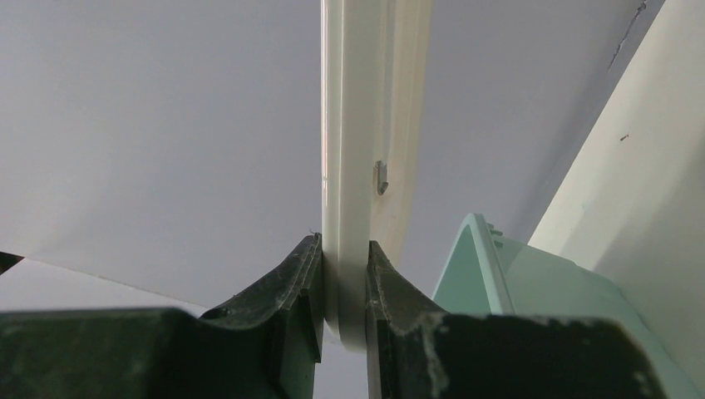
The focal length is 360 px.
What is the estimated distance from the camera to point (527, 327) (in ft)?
0.10

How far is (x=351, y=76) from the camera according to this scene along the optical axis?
95mm

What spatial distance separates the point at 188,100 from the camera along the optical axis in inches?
22.02

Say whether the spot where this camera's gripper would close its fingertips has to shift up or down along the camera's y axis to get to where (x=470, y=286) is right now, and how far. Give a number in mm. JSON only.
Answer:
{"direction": "down", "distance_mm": 70}

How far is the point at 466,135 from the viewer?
0.52m

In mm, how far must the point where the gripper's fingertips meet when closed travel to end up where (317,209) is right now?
479

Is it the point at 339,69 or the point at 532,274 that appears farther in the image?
the point at 532,274

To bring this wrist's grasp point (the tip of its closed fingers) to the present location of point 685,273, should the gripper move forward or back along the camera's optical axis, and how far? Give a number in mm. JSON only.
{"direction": "forward", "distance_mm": 115}

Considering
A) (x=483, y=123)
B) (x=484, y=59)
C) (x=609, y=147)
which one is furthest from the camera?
(x=483, y=123)

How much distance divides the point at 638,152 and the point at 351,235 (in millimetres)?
373

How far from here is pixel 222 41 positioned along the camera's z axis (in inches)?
20.02

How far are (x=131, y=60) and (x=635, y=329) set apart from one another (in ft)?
2.27

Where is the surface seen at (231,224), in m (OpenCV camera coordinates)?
(-0.233, 0.039, 0.666)

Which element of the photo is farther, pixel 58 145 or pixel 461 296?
pixel 58 145

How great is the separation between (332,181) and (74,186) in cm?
78.0

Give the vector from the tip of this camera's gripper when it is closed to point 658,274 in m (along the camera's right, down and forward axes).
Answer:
(0.248, 0.041, 0.139)

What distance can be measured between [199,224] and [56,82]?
31.7cm

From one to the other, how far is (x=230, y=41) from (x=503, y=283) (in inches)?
18.82

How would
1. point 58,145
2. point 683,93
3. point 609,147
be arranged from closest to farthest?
point 683,93 → point 609,147 → point 58,145

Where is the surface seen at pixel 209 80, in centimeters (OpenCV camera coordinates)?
(-22.2, -18.6, 53.9)

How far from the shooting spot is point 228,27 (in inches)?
19.63

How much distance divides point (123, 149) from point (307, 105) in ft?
1.13

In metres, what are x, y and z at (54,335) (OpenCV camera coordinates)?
(-0.027, 0.012, 0.032)

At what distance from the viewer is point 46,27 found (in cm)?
53.5

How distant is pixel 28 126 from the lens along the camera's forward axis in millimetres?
626

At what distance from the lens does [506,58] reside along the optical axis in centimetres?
46.8

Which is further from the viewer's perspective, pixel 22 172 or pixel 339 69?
pixel 22 172
